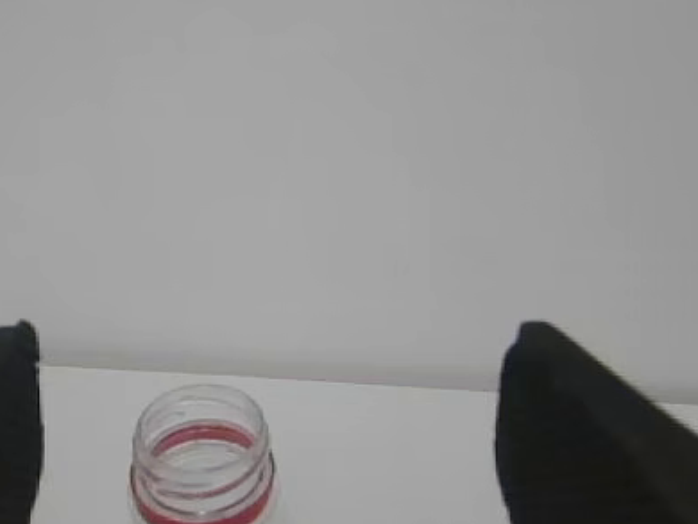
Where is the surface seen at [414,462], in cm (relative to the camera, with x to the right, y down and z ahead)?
(3.5, 10.8, 50.0)

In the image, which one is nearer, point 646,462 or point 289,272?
point 646,462

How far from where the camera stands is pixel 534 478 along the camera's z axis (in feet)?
0.36

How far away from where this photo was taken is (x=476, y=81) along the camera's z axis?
1.507 feet

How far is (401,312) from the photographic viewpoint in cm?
54.5

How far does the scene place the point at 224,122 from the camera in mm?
475

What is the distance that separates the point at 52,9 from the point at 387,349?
28.4 cm

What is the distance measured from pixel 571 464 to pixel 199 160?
411 mm

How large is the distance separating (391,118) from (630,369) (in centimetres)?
22.3

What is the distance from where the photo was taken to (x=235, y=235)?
0.52 metres

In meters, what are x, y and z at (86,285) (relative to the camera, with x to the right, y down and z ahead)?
(-0.163, 0.015, 0.539)

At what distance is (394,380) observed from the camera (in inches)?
22.62

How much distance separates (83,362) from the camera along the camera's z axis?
0.57 m

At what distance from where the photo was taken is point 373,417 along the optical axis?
530 mm

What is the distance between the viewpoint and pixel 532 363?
0.11m

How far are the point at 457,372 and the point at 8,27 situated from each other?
1.107ft

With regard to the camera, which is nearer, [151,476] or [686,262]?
[151,476]

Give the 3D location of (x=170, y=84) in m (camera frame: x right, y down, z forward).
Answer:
(-0.096, -0.096, 0.463)

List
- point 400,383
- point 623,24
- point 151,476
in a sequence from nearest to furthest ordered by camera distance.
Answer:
point 151,476 < point 623,24 < point 400,383

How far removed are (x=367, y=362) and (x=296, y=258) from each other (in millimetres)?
88

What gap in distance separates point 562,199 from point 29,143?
0.990 ft

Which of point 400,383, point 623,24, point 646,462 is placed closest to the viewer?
point 646,462
